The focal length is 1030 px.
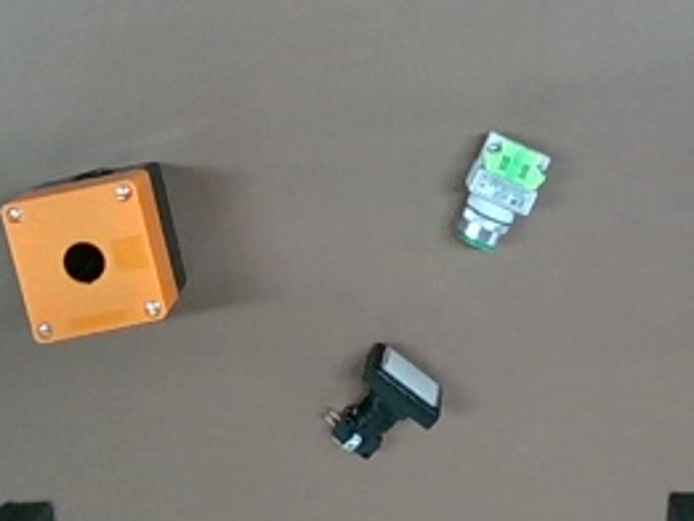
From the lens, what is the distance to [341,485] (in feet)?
2.136

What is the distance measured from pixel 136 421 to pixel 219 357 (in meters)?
0.063

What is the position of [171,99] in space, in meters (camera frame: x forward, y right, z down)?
(0.593, -0.100, -0.093)

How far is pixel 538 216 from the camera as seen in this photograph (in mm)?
606

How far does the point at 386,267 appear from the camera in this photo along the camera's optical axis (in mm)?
615

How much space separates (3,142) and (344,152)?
0.194m

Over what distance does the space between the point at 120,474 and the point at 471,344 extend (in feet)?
0.739

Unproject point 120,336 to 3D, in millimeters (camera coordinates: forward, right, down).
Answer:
(630, -132, 43)

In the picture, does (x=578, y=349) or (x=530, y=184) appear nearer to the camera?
(x=530, y=184)

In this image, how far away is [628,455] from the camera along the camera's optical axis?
2.109 feet

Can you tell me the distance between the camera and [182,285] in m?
0.615

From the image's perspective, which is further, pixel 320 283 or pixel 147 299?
pixel 320 283

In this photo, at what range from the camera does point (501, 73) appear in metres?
0.585

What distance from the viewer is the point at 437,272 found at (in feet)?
2.020

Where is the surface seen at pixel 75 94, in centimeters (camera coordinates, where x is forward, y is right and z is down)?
(59.4, -15.4, -9.5)

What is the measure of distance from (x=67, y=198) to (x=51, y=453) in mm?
182

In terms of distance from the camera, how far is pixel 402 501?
65.3 centimetres

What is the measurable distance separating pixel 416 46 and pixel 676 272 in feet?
0.682

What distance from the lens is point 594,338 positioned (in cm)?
62.4

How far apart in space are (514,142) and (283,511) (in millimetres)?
266
